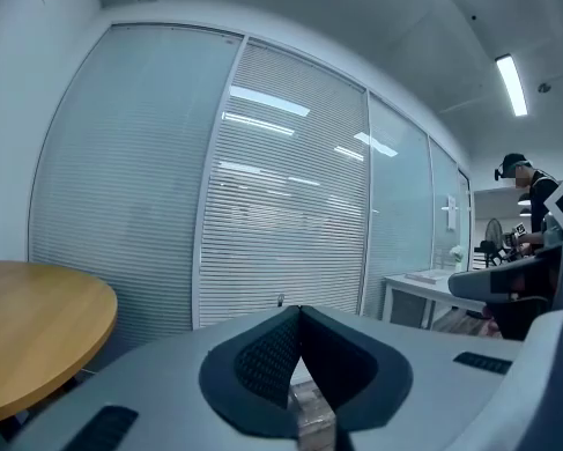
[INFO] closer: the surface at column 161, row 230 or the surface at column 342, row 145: surface at column 161, row 230
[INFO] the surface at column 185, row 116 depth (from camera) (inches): 27.4
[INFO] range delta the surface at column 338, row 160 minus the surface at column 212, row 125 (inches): 8.9
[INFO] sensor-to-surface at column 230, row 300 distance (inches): 29.7
